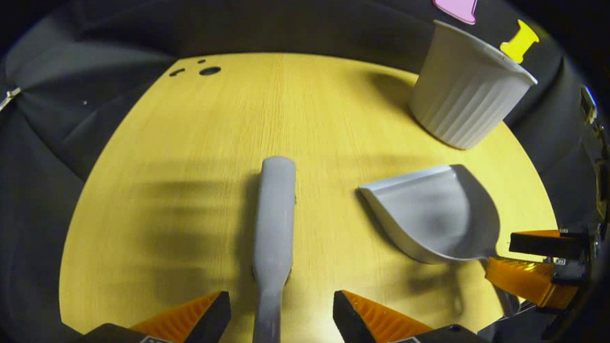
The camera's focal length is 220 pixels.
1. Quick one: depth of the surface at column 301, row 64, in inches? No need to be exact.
20
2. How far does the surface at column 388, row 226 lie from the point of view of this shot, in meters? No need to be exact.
0.24
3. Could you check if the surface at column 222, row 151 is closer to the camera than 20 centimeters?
no
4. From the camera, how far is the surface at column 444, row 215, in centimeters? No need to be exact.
27
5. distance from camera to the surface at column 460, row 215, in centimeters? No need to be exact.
27
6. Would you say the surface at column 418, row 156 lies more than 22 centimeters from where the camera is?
yes
